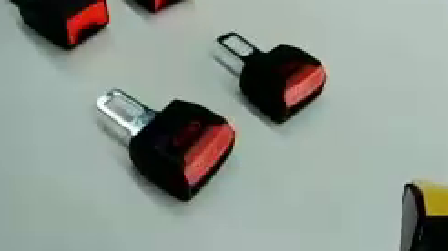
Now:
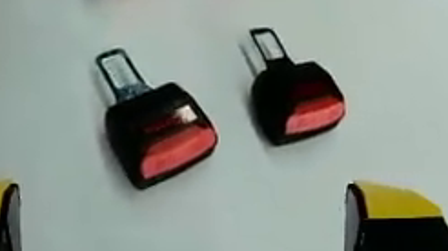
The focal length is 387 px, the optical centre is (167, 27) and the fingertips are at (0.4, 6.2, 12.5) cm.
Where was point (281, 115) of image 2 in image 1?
[277, 94]
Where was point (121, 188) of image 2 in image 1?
[167, 205]
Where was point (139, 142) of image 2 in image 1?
[173, 156]
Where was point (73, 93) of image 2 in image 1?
[85, 140]
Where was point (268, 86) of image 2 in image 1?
[253, 77]
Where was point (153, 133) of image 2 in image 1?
[179, 144]
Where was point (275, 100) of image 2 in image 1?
[265, 86]
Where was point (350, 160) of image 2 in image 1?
[347, 116]
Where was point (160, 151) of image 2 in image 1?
[194, 158]
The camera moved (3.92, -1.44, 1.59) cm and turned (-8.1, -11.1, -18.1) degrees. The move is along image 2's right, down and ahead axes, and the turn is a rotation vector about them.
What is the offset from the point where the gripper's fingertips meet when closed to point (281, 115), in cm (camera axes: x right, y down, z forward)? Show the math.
Same point in image 1: (277, 94)
Lens distortion: small
With the camera's turn undone = (277, 94) rotated by (8.1, 11.1, 18.1) degrees = (339, 87)
Shift in x = 339 - 281 = 58 px
Pixels from centre = 339 - 167 = 172 px
Depth = (focal length * move right - pixels from centre * move ahead) / shift = (387 * 3.92 - 172 * 1.59) / 58 = (1517.04 - 273.48) / 58 = 1243.56 / 58 = 21.4 cm
Right of the camera ~ 6.6 cm
Down from the camera ~ 5.2 cm
Offset = (right, down, depth) - fingertips = (6.6, 5.2, 21.4) - (0.4, 6.2, 12.5) = (6.2, -1.0, 8.9) cm
Would the fingertips close on that exact spot? no
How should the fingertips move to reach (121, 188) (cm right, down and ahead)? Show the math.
Same point in image 1: (167, 205)
Lens distortion: large, but it has little effect on this depth
With the camera's turn undone = (167, 205) rotated by (8.1, 11.1, 18.1) degrees = (195, 147)
Shift in x = 195 - 121 = 74 px
Pixels from centre = 195 - 167 = 28 px
Depth = (focal length * move right - pixels from centre * move ahead) / shift = (387 * 3.92 - 28 * 1.59) / 74 = (1517.04 - 44.52) / 74 = 1472.52 / 74 = 19.9 cm
Right of the camera ~ -2.6 cm
Down from the camera ~ 8.9 cm
Offset = (right, down, depth) - fingertips = (-2.6, 8.9, 19.9) - (0.4, 6.2, 12.5) = (-3.0, 2.7, 7.4) cm
Would the fingertips close on that exact spot? no
